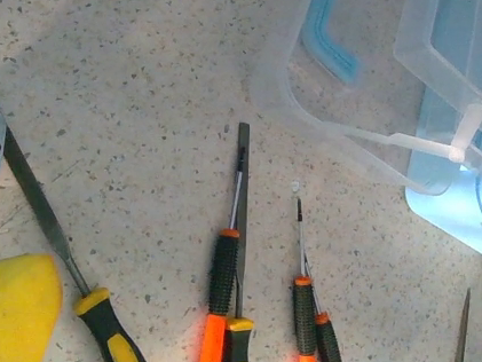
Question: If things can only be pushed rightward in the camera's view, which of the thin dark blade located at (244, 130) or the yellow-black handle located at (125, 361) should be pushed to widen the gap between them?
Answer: the thin dark blade

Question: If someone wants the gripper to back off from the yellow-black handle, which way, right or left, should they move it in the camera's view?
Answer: right

